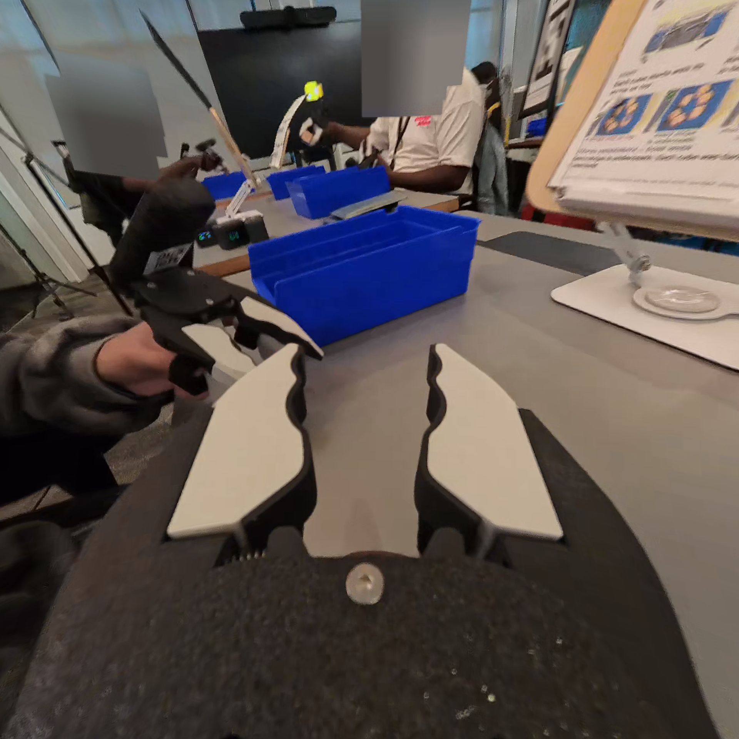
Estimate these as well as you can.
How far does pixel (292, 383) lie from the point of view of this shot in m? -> approximately 0.10 metres
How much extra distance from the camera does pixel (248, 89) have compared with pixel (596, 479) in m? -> approximately 2.78 metres
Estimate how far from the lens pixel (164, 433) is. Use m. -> approximately 1.40 metres
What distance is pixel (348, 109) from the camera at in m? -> approximately 3.37 metres
